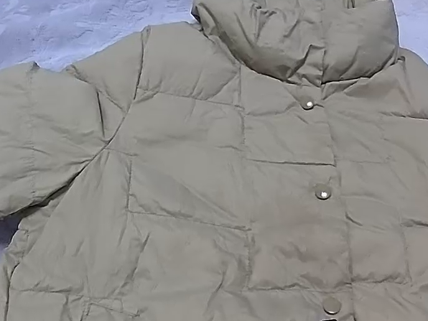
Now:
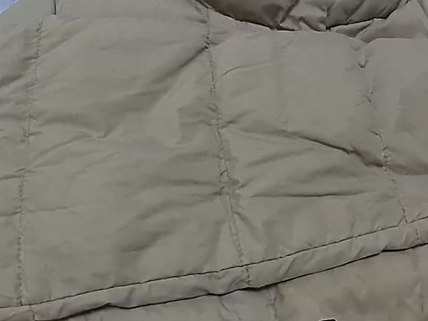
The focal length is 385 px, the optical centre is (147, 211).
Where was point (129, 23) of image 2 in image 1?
[186, 70]
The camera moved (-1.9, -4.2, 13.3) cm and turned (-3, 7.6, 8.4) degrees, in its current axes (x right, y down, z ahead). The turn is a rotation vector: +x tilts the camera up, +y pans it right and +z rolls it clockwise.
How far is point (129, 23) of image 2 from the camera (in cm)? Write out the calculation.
In image 1: (186, 70)
Lens distortion: too large to triangulate
Estimated depth ≈ 20.7 cm
